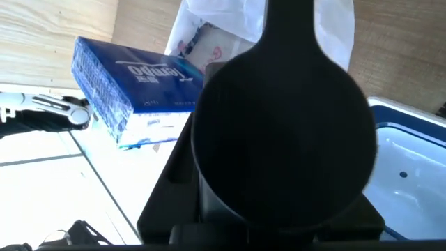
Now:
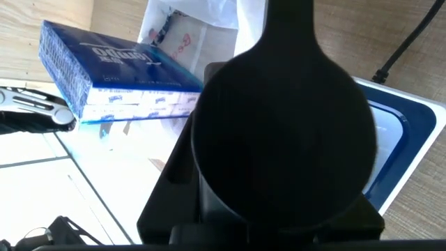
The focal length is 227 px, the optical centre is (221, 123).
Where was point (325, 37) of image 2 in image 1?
[377, 60]
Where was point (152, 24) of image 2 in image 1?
[181, 36]
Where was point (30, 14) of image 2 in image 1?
[56, 22]
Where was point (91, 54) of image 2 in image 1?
[128, 73]
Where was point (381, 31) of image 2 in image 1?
out of view
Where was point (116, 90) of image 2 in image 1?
[155, 114]
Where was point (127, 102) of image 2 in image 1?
[163, 125]
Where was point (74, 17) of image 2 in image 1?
[98, 24]
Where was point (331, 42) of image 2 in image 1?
[385, 65]
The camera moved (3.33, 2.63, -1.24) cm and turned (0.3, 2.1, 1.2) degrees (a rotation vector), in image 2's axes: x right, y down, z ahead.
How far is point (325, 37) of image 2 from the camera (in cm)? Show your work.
Same point in image 1: (377, 60)
Lens distortion: small
With the camera's turn undone = (377, 60) rotated by (-0.3, -2.1, -1.2) degrees = (364, 60)
Shift in x = 364 - 325 = 39 px
Pixels from centre = 364 - 221 = 143 px
Depth = (focal length · move right - pixels from centre · move ahead) / shift = (227 · 3.33 - 143 · (-1.24)) / 39 = (755.91 - (-177.32)) / 39 = 933.23 / 39 = 23.9 cm
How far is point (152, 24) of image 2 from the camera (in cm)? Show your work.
Same point in image 1: (181, 36)
Lens distortion: small
With the camera's turn undone = (181, 36) rotated by (-0.3, -2.1, -1.2) degrees = (171, 38)
Shift in x = 171 - 152 = 19 px
Pixels from centre = 171 - 221 = -50 px
Depth = (focal length · move right - pixels from centre · move ahead) / shift = (227 · 3.33 - (-50) · (-1.24)) / 19 = (755.91 - 62) / 19 = 693.91 / 19 = 36.5 cm
